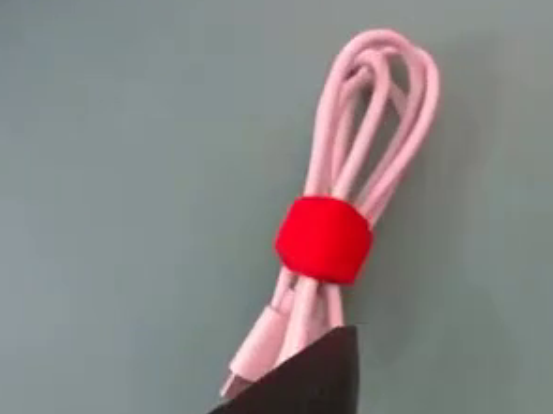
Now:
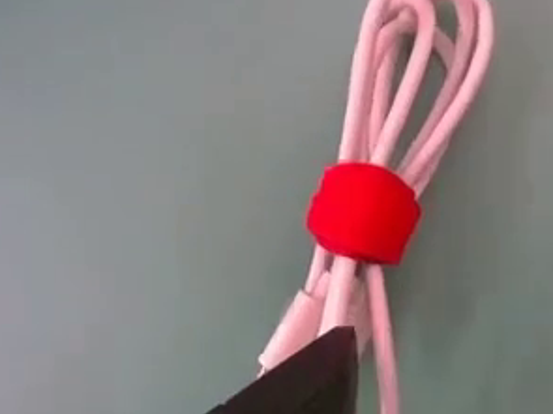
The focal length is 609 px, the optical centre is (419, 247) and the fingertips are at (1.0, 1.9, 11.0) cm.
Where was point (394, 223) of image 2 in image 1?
[351, 249]
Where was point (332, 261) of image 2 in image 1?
[296, 280]
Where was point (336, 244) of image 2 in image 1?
[300, 266]
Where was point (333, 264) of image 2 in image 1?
[297, 283]
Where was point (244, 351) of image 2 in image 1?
[210, 360]
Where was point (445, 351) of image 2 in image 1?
[401, 360]
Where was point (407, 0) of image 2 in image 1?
[366, 60]
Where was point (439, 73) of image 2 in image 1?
[393, 121]
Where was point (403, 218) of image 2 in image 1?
[359, 244]
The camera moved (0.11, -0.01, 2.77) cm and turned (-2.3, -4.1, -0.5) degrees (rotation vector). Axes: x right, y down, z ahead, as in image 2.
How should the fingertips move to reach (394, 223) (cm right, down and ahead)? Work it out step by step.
In image 1: (351, 249)
Lens distortion: small
Without the rotation = (351, 249) rotated by (2.3, 4.1, 0.5) degrees = (395, 224)
Shift in x = 395 - 394 = 1 px, too small to triangulate
Depth by eye ≈ 13.6 cm
Right of the camera = (x - centre x) * depth / focal length = (394 - 419) * 13.6 / 609 = -0.6 cm
Down from the camera = (y - centre y) * depth / focal length = (223 - 247) * 13.6 / 609 = -0.5 cm
From the fingertips = (right, down, depth) - fingertips = (-0.6, -0.5, 13.6) - (1.0, 1.9, 11.0) = (-1.6, -2.4, 2.6) cm
Would the fingertips close on that exact spot? no
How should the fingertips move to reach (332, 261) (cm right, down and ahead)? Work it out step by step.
In image 1: (296, 280)
Lens distortion: small
Without the rotation = (296, 280) rotated by (2.3, 4.1, 0.5) degrees = (341, 254)
Shift in x = 341 - 332 = 9 px, too small to triangulate
Depth by eye ≈ 13.9 cm
Right of the camera = (x - centre x) * depth / focal length = (332 - 419) * 13.9 / 609 = -2.0 cm
Down from the camera = (y - centre y) * depth / focal length = (261 - 247) * 13.9 / 609 = 0.3 cm
From the fingertips = (right, down, depth) - fingertips = (-2.0, 0.3, 13.9) - (1.0, 1.9, 11.0) = (-3.0, -1.6, 2.9) cm
Would the fingertips close on that exact spot? no
